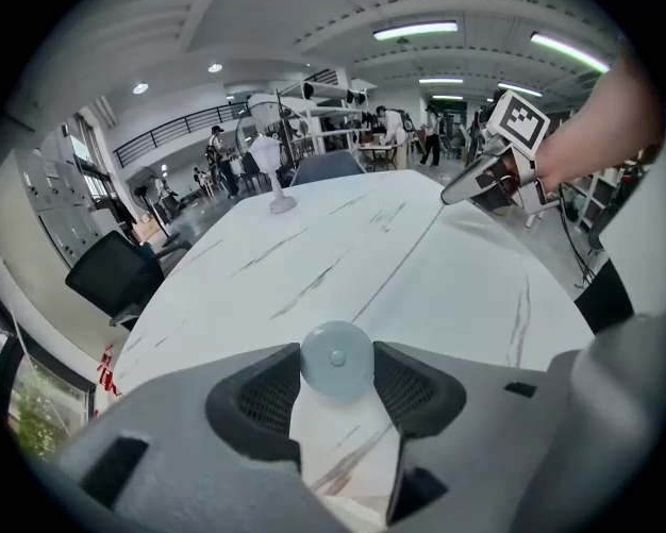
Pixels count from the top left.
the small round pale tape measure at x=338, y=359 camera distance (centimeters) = 9
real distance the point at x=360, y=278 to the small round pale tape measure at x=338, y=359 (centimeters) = 11
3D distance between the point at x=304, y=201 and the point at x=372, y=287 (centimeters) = 34
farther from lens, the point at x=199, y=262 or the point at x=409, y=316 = point at x=199, y=262
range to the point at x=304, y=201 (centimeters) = 42
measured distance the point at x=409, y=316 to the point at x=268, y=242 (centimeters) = 26
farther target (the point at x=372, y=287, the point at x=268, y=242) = point at x=268, y=242
